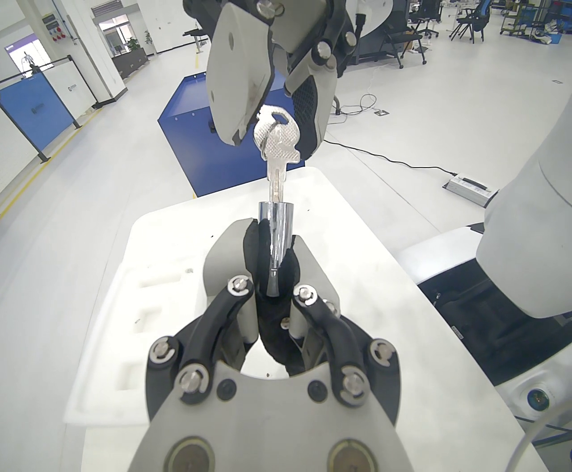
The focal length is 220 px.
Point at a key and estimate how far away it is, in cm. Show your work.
Pixel: (277, 132)
Edges: (261, 153), (299, 152)
Size in pixels = √((299 - 261)² + (153 - 152)²) = 38 px
True size ≈ 2.2 cm
Depth = focal length × true size / size in pixels = 220 × 2.2 / 38 = 12.7 cm
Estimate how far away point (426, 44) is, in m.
3.50
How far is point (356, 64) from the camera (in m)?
3.42
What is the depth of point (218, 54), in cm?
10.2
